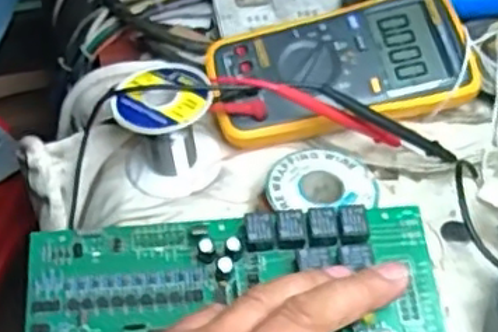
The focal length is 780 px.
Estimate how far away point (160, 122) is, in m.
0.499
